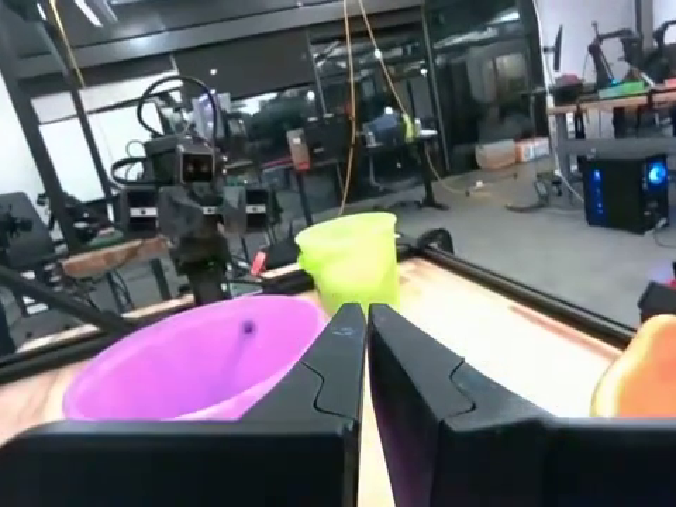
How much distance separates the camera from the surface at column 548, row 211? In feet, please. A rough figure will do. 12
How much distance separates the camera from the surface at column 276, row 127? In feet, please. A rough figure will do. 13
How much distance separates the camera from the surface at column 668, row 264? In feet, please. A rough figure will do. 8
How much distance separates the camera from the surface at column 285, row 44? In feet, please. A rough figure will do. 13
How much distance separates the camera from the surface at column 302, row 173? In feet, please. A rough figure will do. 13
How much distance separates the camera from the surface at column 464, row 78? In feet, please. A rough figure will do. 15
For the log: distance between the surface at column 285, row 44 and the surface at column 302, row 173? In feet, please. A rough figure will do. 4
